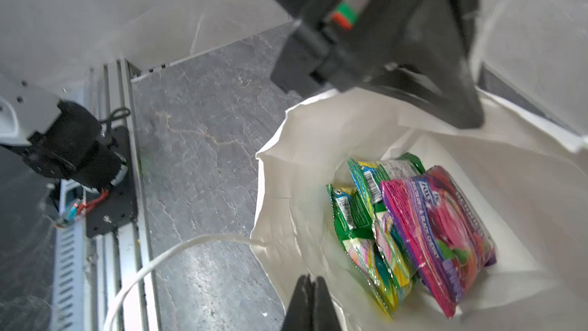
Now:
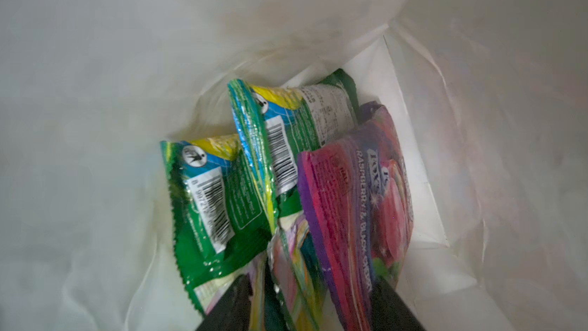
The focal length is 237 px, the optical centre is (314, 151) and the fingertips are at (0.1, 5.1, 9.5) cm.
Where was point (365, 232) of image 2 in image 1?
[425, 222]
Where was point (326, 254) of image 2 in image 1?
[403, 232]
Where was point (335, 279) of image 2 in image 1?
[412, 247]
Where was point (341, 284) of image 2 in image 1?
[417, 251]
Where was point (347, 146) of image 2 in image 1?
[405, 179]
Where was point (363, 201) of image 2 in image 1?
[419, 204]
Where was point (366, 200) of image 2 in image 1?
[422, 204]
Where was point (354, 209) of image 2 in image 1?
[414, 207]
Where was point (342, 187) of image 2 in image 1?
[404, 196]
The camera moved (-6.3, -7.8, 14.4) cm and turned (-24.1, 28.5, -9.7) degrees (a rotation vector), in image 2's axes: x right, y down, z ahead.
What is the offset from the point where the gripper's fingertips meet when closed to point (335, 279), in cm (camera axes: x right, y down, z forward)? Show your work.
Same point in image 1: (412, 247)
Lens distortion: small
Without the rotation = (412, 247) rotated by (24.1, -28.5, 9.7) degrees = (278, 142)
Shift in y = 142 - 279 = -137 px
Pixels from centre = 142 - 151 = -9 px
Depth = (focal length * move down - pixels from centre * move ahead) / shift = (237 * (-7.8) - (-9) * 14.4) / (-137) = (-1848.6 - (-129.6)) / (-137) = -1719 / (-137) = 12.5 cm
Right of the camera: about 1.1 cm
Down from the camera: about 6.2 cm
From the fingertips = (right, down, depth) - fingertips = (1.1, 6.2, 12.5) - (0.1, 5.1, 9.5) = (1.0, 1.1, 3.0) cm
Between the fingers? no
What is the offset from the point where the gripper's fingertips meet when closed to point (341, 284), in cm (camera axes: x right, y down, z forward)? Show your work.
Same point in image 1: (417, 251)
Lens distortion: small
Without the rotation = (417, 251) rotated by (24.1, -28.5, 9.7) degrees = (282, 146)
Shift in y = 146 - 284 = -138 px
Pixels from centre = 146 - 151 = -5 px
Depth = (focal length * move down - pixels from centre * move ahead) / shift = (237 * (-7.8) - (-5) * 14.4) / (-138) = (-1848.6 - (-72)) / (-138) = -1776.6 / (-138) = 12.9 cm
Right of the camera: about 1.5 cm
Down from the camera: about 6.8 cm
From the fingertips = (right, down, depth) - fingertips = (1.5, 6.8, 12.9) - (0.1, 5.1, 9.5) = (1.4, 1.7, 3.4) cm
Between the fingers? no
